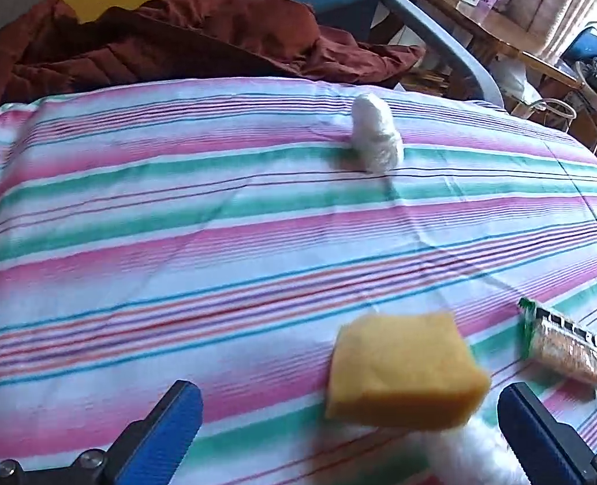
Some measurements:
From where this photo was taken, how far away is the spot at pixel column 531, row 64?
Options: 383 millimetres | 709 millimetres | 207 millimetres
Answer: 709 millimetres
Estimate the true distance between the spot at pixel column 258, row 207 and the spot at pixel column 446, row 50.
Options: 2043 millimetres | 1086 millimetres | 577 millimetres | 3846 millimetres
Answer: 577 millimetres
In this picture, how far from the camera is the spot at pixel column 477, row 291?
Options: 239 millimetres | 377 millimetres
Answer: 239 millimetres
